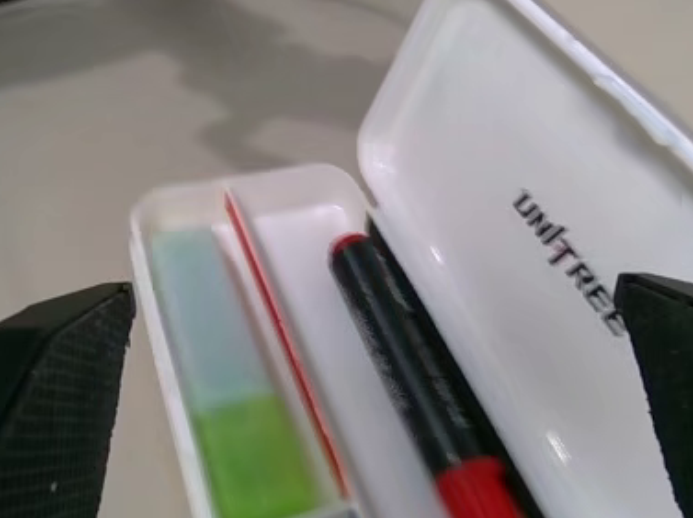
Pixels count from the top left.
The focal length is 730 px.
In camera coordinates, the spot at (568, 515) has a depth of 20.3 cm.
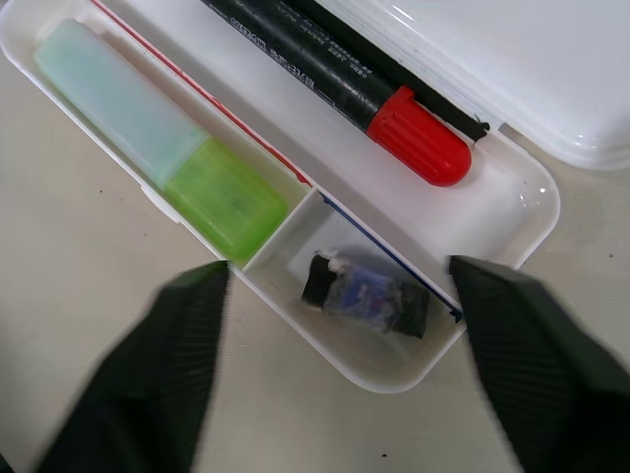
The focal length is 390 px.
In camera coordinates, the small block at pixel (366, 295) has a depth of 12.2 cm.
